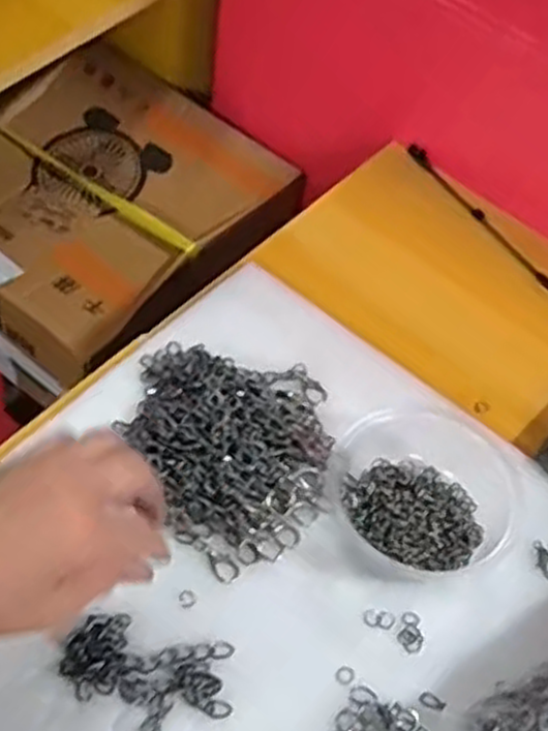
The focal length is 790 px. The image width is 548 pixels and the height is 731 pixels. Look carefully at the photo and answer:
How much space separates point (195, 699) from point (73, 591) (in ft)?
0.373

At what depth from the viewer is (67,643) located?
1.385 ft

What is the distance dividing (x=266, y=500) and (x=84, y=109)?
57.3cm

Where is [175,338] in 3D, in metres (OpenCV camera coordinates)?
(-0.071, -0.016, 0.567)

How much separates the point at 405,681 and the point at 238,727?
0.338ft

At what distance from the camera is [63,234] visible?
0.784 meters

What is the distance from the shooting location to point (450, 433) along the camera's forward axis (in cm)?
53.5

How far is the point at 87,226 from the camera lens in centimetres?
79.2

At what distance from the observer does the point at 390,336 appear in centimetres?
69.1

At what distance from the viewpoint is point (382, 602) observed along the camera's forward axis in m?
0.473

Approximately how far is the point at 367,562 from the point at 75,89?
2.083 feet

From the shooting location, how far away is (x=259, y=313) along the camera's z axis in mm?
581

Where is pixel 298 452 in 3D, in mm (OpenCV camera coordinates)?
(15, 59, 517)

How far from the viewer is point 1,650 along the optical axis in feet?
1.358

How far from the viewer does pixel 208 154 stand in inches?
33.30

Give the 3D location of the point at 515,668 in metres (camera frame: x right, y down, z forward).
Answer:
(0.145, 0.183, 0.464)

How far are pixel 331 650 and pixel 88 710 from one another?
0.147 metres
